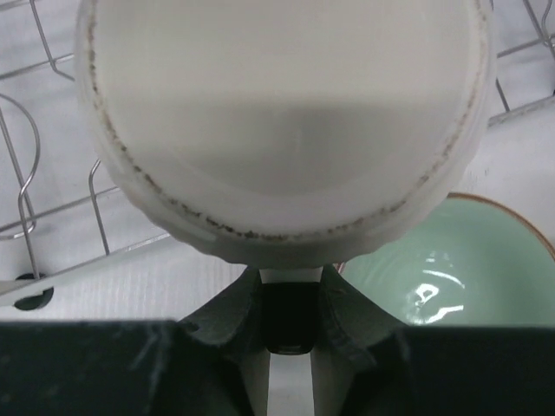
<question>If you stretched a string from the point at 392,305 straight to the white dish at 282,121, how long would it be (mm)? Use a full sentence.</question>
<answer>The straight-line distance between the point at 392,305 and the white dish at 282,121 is 157 mm.</answer>
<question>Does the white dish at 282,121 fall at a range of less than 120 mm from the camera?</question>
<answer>Yes</answer>
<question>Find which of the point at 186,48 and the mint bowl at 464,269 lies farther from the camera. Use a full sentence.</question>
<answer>Of the point at 186,48 and the mint bowl at 464,269, the more remote from the camera is the mint bowl at 464,269.</answer>
